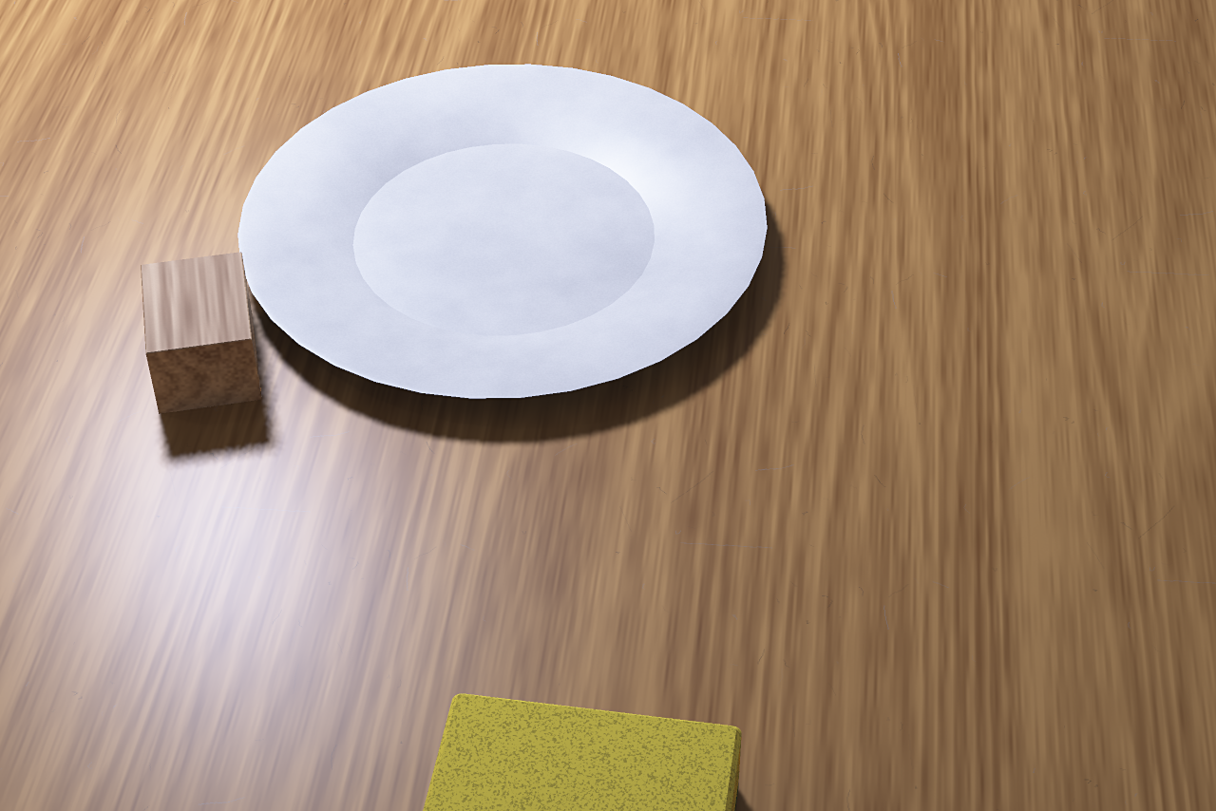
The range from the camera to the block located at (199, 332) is 92 cm.
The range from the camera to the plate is 102 cm.
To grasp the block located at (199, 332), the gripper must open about 5 cm.
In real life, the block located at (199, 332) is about 7 cm long.
